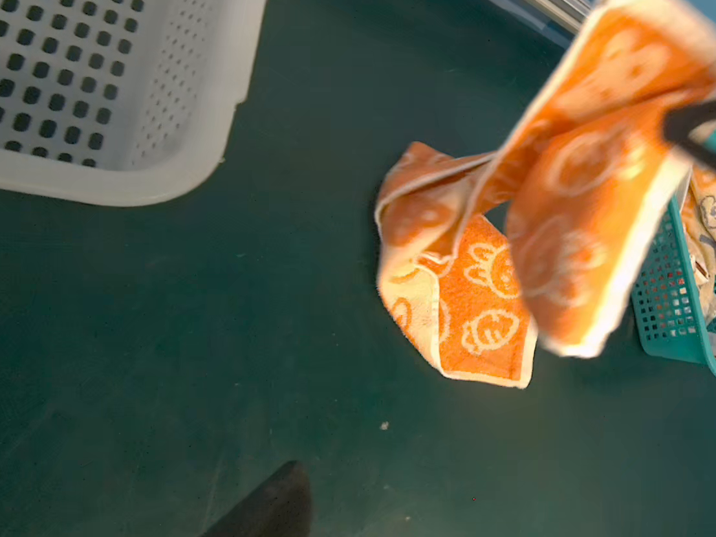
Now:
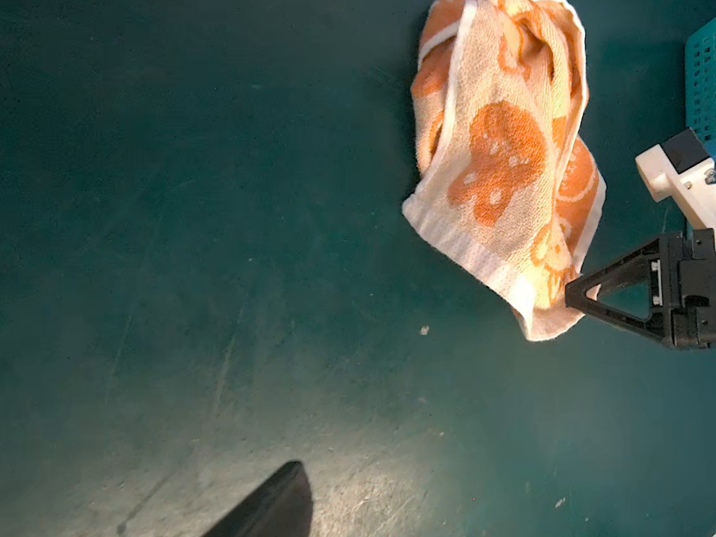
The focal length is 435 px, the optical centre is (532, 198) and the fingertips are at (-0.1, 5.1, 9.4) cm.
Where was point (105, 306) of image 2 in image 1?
[128, 434]
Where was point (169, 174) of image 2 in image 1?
[175, 328]
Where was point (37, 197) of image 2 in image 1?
[84, 358]
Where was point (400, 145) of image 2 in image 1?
[361, 277]
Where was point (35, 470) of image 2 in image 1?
out of view
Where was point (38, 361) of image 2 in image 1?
[79, 480]
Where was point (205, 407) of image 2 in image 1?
[201, 508]
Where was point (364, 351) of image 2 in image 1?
[332, 449]
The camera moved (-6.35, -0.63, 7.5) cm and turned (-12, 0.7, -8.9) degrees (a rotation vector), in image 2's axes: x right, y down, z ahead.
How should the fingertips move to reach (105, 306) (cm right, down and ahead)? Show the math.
In image 1: (128, 434)
Lens distortion: small, but non-square pixels can throw off triangulation
Depth: about 16.5 cm
Right of the camera: about -16.3 cm
Down from the camera: about 3.8 cm
From the fingertips = (right, down, depth) - fingertips = (-16.3, 3.8, 16.5) - (-0.1, 5.1, 9.4) = (-16.2, -1.3, 7.1) cm
Between the fingers? no
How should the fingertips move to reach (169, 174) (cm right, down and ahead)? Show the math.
In image 1: (175, 328)
Lens distortion: small
Without the rotation = (175, 328) rotated by (12, -0.7, 8.9) degrees = (167, 179)
Shift in y = 179 - 174 = 5 px, too small to triangulate
Depth: about 17.9 cm
Right of the camera = (x - centre x) * depth / focal length = (169 - 532) * 17.9 / 435 = -14.9 cm
Down from the camera = (y - centre y) * depth / focal length = (174 - 198) * 17.9 / 435 = -1.0 cm
From the fingertips = (right, down, depth) - fingertips = (-14.9, -1.0, 17.9) - (-0.1, 5.1, 9.4) = (-14.8, -6.1, 8.5) cm
Between the fingers? no
